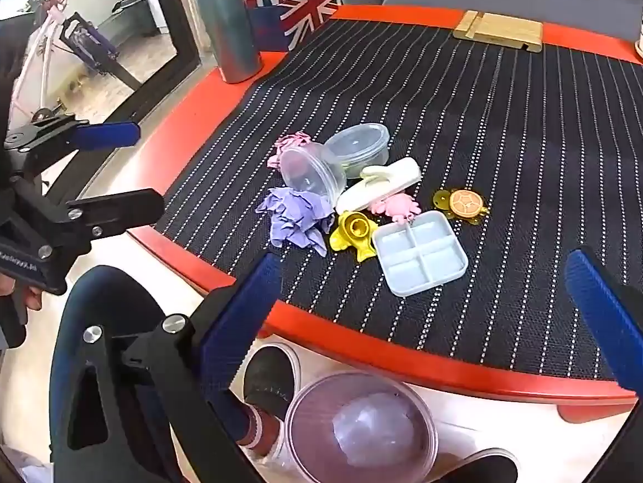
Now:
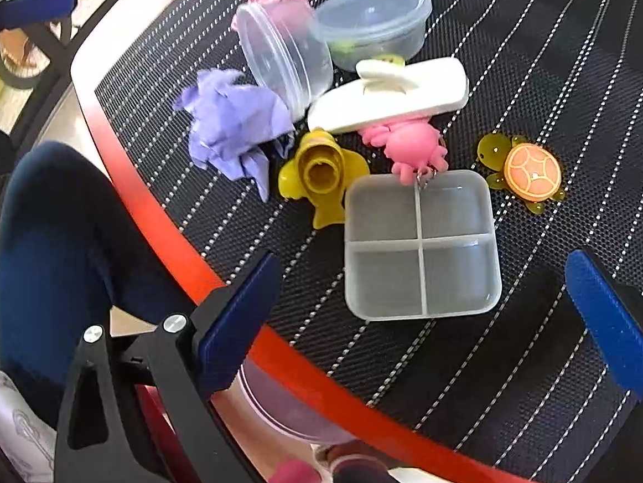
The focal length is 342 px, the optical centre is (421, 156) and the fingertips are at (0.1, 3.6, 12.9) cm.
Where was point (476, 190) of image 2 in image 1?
[440, 219]
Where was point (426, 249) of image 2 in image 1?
[423, 253]
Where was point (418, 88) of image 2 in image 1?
[395, 177]
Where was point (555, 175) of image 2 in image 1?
[479, 201]
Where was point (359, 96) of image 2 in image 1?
[364, 189]
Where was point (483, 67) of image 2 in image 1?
[425, 159]
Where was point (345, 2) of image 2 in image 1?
[337, 140]
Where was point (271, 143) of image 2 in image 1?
[321, 222]
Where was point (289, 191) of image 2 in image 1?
[339, 246]
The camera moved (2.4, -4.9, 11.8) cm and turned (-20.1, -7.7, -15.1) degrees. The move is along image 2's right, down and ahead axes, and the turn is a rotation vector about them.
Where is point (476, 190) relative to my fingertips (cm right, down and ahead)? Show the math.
Match in image 1: (440, 219)
Lens distortion: small
Corrected for the turn = (440, 219) rotated by (20.1, 7.7, 15.1) degrees = (485, 108)
Shift in y = 108 − 190 = -82 px
Pixels from centre = 108 − 156 = -48 px
Depth = (focal length × move down − pixels from centre × move ahead) ÷ shift = (342 × (-4.9) − (-48) × 11.8) ÷ (-82) = (-1675.8 − (-566.4)) ÷ (-82) = -1109.4 ÷ (-82) = 13.5 cm
Right of the camera = (x − centre x) × depth ÷ focal length = (476 − 421) × 13.5 ÷ 342 = 2.2 cm
Down from the camera = (y − centre y) × depth ÷ focal length = (190 − 156) × 13.5 ÷ 342 = 1.3 cm
From the fingertips = (right, down, depth) − fingertips = (2.2, 1.3, 13.5) − (0.1, 3.6, 12.9) = (2.1, -2.3, 0.6) cm
If I closed now, would that point be between the fingertips? no
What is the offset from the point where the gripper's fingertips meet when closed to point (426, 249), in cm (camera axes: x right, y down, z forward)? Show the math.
Match in image 1: (423, 253)
Lens distortion: small
Corrected for the turn = (423, 253) rotated by (20.1, 7.7, 15.1) degrees = (459, 135)
Shift in y = 135 − 249 = -114 px
Pixels from centre = 135 − 156 = -21 px
Depth = (focal length × move down − pixels from centre × move ahead) ÷ shift = (342 × (-4.9) − (-21) × 11.8) ÷ (-114) = (-1675.8 − (-247.8)) ÷ (-114) = -1428 ÷ (-114) = 12.5 cm
Right of the camera = (x − centre x) × depth ÷ focal length = (426 − 421) × 12.5 ÷ 342 = 0.2 cm
Down from the camera = (y − centre y) × depth ÷ focal length = (249 − 156) × 12.5 ÷ 342 = 3.4 cm
From the fingertips = (right, down, depth) − fingertips = (0.2, 3.4, 12.5) − (0.1, 3.6, 12.9) = (0.1, -0.2, -0.4) cm
If I closed now, would that point be between the fingertips? yes
